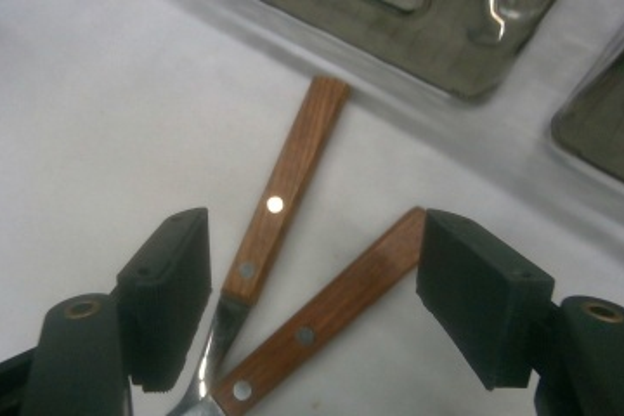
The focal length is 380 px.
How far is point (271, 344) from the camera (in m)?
0.127
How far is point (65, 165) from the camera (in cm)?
17.7
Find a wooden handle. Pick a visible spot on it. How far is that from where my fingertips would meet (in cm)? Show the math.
Where the fingertips would meet: at (310, 230), depth ≈ 11.2 cm
Wooden handle: at (382, 266), depth ≈ 13.1 cm
Forward = object depth − fingertip depth = 13.1 − 11.2 = 1.9 cm
Right of the fingertips ≈ 2.7 cm
Down from the fingertips ≈ 1.4 cm
Straight-line distance = √(forward² + right² + down²) = √(1.9² + 2.7² + 1.4²) = 3.6 cm
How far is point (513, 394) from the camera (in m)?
0.122
